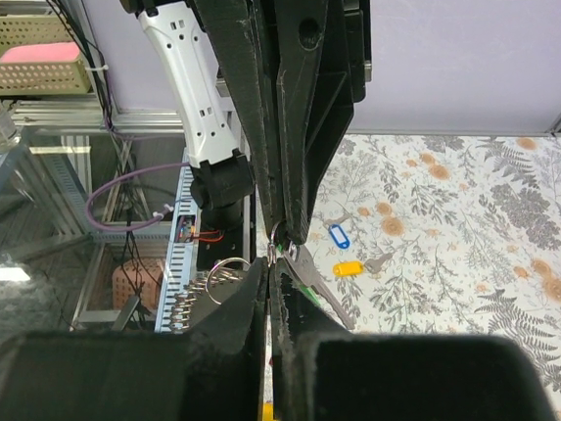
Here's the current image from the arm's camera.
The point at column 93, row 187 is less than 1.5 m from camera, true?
yes
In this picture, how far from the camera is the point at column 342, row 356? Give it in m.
0.033 m
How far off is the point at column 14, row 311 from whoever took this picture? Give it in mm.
520 mm
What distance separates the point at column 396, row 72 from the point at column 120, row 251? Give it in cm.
62.3 cm
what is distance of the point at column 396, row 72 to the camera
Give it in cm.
78.2 cm
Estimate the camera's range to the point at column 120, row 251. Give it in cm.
59.8 cm
